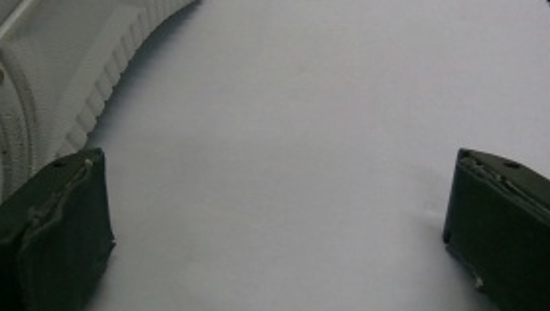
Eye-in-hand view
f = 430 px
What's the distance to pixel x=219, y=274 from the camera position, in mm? 101 mm.
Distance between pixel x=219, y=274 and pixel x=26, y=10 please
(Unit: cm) 7 cm.
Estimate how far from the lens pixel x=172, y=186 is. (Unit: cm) 12 cm.
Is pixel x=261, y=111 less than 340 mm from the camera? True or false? True.
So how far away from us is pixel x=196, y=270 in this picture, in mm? 101 mm.
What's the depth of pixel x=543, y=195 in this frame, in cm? 7 cm.
